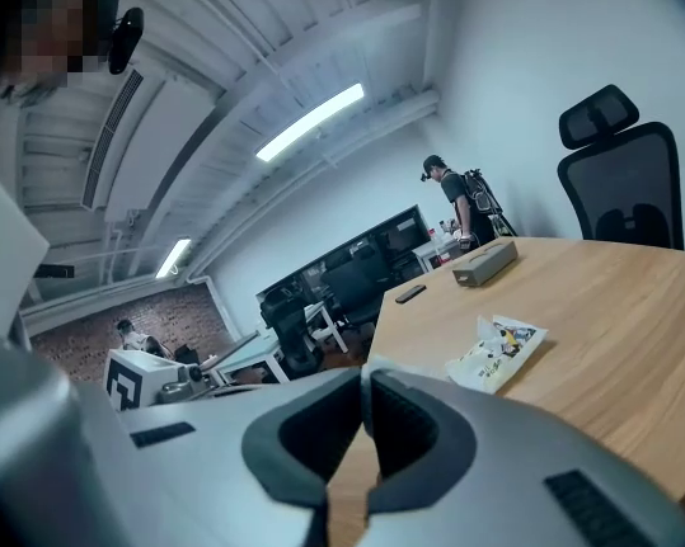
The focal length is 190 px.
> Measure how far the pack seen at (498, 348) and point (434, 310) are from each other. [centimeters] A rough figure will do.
36 centimeters
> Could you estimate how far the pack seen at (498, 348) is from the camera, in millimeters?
231 millimeters
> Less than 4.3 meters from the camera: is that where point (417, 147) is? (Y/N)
Y
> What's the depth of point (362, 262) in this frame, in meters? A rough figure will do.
2.36 meters
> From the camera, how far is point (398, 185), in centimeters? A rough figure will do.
278 centimeters
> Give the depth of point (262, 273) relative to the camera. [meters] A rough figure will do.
3.69 meters
